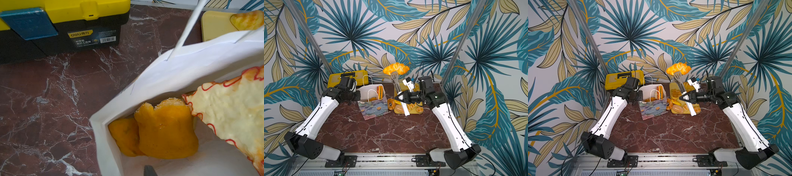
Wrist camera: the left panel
Q: Are the jaws nearer the yellow-and-black toolbox seen at 37,14 or the triangular sandwich seen at 249,114?
A: The triangular sandwich
